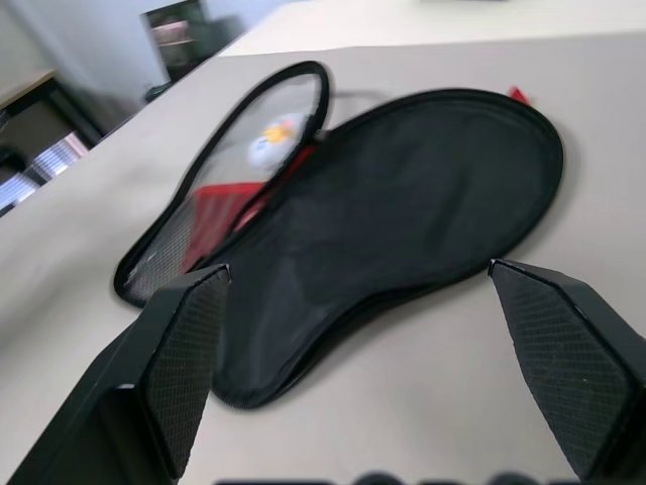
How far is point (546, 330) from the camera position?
79mm

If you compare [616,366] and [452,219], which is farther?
[452,219]

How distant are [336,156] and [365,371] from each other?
0.165 m

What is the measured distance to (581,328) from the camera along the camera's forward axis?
0.069m

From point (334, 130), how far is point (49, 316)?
0.294 meters

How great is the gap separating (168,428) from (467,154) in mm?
231

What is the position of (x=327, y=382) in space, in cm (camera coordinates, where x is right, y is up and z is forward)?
(0.5, -6.9, 19.5)

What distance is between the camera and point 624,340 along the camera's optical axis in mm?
64

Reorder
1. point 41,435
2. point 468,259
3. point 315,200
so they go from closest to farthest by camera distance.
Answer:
point 41,435
point 468,259
point 315,200

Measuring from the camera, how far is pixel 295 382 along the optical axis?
199mm

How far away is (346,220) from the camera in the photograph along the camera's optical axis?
0.254m

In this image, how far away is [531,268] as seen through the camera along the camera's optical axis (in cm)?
9.3

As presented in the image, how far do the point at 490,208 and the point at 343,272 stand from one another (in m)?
0.086

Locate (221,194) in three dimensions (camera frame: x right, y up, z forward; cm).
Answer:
(-8.0, 4.0, 33.2)

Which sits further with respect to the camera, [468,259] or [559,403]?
[468,259]

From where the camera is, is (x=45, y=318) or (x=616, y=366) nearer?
(x=616, y=366)

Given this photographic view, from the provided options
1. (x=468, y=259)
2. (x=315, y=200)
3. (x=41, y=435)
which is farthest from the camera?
(x=315, y=200)

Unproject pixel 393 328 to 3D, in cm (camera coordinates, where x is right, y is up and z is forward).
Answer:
(3.8, -4.3, 19.8)

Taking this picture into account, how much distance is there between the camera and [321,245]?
24.7 cm

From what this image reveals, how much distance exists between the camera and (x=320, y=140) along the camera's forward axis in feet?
1.019

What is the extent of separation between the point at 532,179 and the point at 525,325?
0.154 metres

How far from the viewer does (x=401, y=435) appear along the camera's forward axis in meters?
0.162
